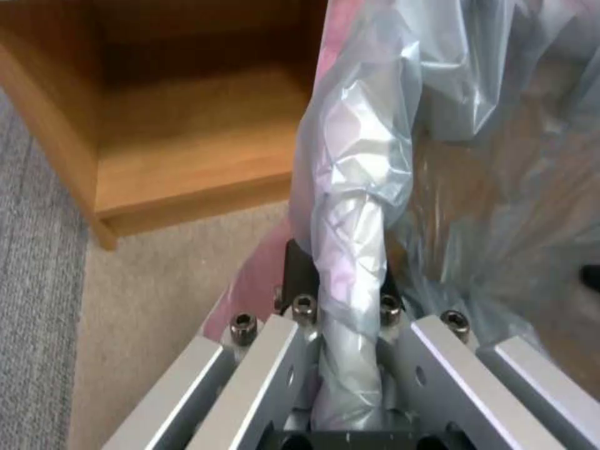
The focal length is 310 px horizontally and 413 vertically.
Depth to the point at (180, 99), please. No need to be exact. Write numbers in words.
five hundred twelve millimetres
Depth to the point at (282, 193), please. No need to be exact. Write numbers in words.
four hundred ninety-nine millimetres
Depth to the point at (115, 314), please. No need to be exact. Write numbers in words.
four hundred eighteen millimetres
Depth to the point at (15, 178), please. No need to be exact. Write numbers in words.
four hundred ninety-nine millimetres
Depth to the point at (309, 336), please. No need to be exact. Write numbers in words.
ninety-eight millimetres
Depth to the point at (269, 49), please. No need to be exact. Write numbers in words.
five hundred ninety-three millimetres
